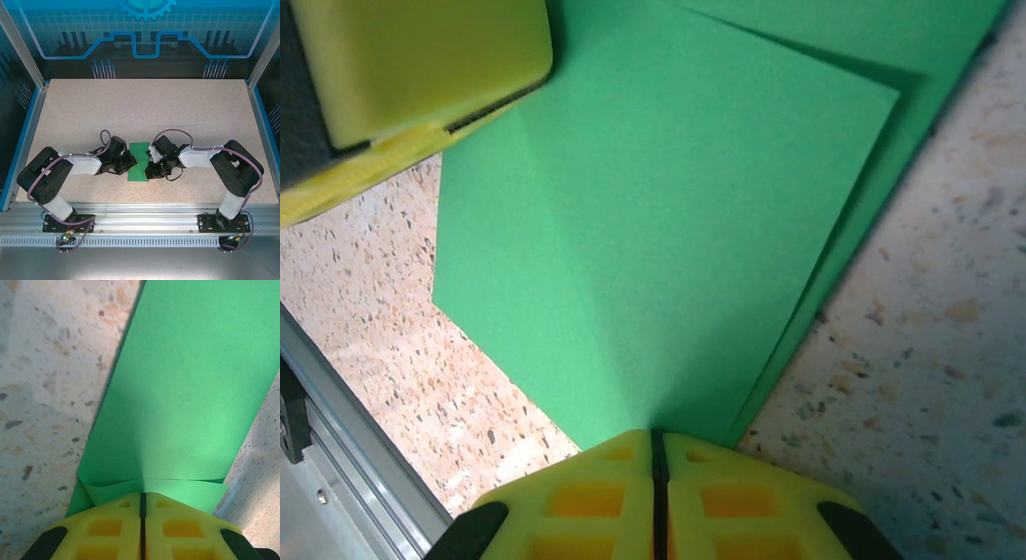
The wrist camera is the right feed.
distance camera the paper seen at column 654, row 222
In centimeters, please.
7.7 cm
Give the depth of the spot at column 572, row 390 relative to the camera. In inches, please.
4.1 in
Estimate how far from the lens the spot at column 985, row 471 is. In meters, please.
0.058 m
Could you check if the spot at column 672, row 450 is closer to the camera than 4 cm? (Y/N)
N
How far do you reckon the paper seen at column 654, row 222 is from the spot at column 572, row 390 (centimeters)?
4.8 cm
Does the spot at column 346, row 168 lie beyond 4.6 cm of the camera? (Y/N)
Y
